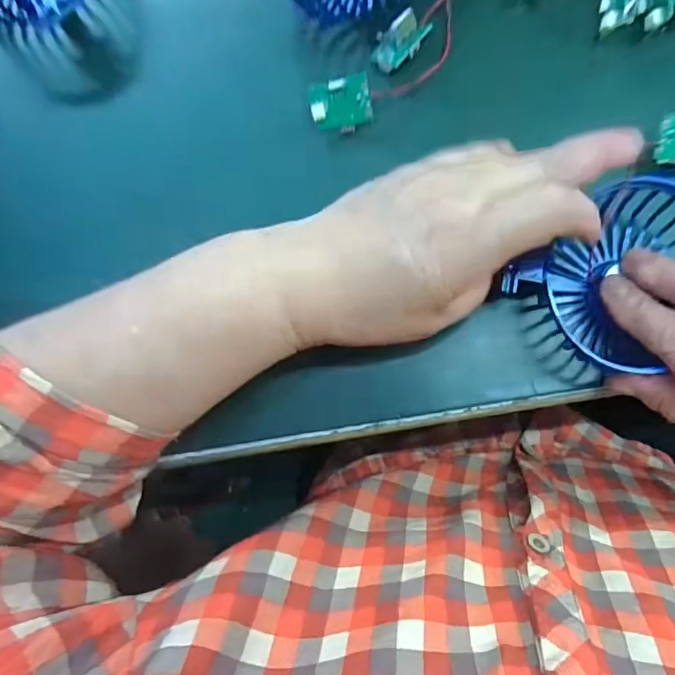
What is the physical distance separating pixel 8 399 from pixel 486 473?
0.851 feet

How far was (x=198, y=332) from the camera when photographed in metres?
0.21

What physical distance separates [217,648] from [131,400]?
105 millimetres

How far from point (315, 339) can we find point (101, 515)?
13.8 centimetres

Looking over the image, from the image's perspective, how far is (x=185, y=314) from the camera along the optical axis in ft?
0.69

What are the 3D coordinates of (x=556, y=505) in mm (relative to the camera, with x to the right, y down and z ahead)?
(130, 100, 265)

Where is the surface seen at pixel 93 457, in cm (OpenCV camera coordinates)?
(-10.0, 5.2, 21.3)

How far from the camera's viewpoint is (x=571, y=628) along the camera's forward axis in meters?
0.18

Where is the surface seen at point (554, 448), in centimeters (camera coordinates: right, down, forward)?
(16.4, 8.4, 34.2)

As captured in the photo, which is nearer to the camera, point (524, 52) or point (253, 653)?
point (253, 653)

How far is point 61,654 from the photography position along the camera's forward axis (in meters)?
0.18

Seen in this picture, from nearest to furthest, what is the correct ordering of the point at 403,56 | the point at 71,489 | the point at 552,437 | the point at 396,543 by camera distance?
the point at 71,489
the point at 396,543
the point at 403,56
the point at 552,437

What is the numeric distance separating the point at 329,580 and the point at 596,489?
18.0cm

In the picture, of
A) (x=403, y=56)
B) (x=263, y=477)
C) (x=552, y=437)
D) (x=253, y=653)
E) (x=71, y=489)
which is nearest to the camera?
(x=253, y=653)

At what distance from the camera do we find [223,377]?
0.23m

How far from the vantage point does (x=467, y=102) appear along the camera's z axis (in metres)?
0.28

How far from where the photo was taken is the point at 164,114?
14.00 inches

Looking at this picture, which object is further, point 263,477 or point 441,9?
point 263,477

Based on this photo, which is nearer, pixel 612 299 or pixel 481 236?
pixel 481 236

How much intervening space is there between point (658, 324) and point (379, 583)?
0.18 m

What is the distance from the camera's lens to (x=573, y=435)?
1.172ft

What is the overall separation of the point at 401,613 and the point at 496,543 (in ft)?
0.26

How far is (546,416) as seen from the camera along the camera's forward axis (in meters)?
0.35
